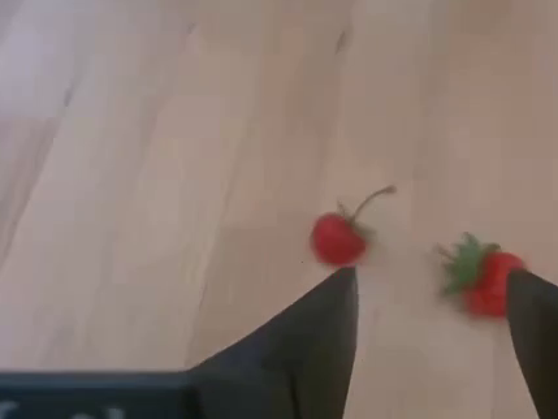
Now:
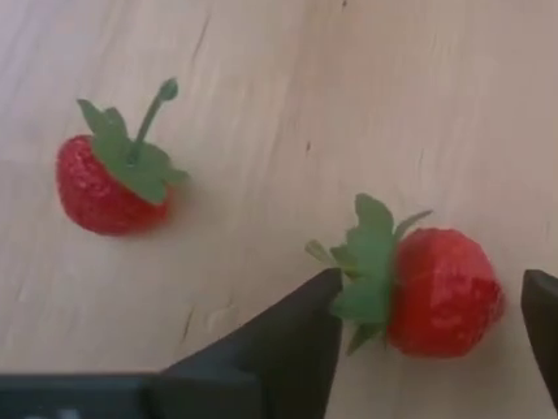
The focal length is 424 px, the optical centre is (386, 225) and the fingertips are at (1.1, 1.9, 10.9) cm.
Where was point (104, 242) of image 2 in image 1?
[332, 268]
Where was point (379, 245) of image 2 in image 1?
[474, 253]
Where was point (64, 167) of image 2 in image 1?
[321, 228]
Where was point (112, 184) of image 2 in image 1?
[348, 235]
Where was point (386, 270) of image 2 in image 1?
[477, 265]
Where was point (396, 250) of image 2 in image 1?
[481, 257]
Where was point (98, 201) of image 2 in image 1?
[339, 244]
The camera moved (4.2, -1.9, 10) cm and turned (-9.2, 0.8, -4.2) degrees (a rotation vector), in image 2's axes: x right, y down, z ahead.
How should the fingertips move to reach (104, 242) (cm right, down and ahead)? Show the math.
Same point in image 1: (332, 268)
Lens distortion: small
Corrected for the turn = (332, 268) rotated by (9.2, -0.8, 4.2) degrees = (326, 196)
Parallax in x = 326 - 104 = 222 px
Pixels from centre = 326 - 386 = -60 px
Depth = (focal length · move right - pixels from centre · move ahead) / parallax = (424 · 4.2 - (-60) · 10) / 222 = (1780.8 - (-600)) / 222 = 2380.8 / 222 = 10.7 cm
Right of the camera = (x - centre x) · depth / focal length = (104 - 386) · 10.7 / 424 = -7.1 cm
Down from the camera = (y - centre y) · depth / focal length = (242 - 225) · 10.7 / 424 = 0.4 cm
From the fingertips = (right, down, depth) - fingertips = (-7.1, 0.4, 10.7) - (1.1, 1.9, 10.9) = (-8.2, -1.5, -0.2) cm
Would closing now pinch that exact spot? no
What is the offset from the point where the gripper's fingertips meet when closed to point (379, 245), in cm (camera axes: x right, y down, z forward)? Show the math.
Same point in image 1: (474, 253)
Lens distortion: small
Corrected for the turn = (474, 253) rotated by (9.2, -0.8, 4.2) degrees = (468, 191)
Parallax in x = 468 - 379 = 89 px
Pixels from centre = 468 - 386 = 82 px
Depth = (focal length · move right - pixels from centre · move ahead) / parallax = (424 · 4.2 - 82 · 10) / 89 = (1780.8 - 820) / 89 = 960.8 / 89 = 10.8 cm
Right of the camera = (x - centre x) · depth / focal length = (379 - 386) · 10.8 / 424 = -0.2 cm
Down from the camera = (y - centre y) · depth / focal length = (245 - 225) · 10.8 / 424 = 0.5 cm
From the fingertips = (right, down, depth) - fingertips = (-0.2, 0.5, 10.8) - (1.1, 1.9, 10.9) = (-1.3, -1.4, -0.1) cm
Would closing now pinch that exact spot? maybe
